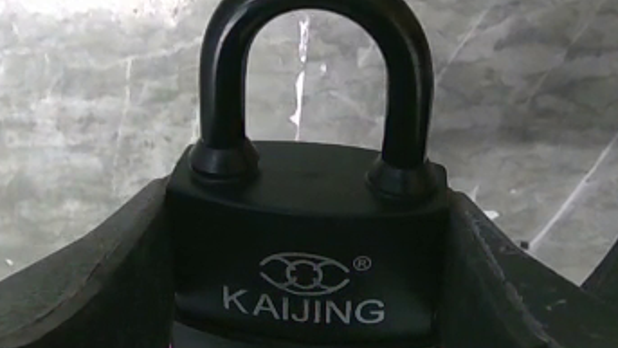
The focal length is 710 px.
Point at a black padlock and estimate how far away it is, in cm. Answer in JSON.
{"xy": [307, 242], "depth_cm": 12.6}
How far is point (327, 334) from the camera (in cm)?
13.4
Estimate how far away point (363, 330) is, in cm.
13.4
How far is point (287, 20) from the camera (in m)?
0.26
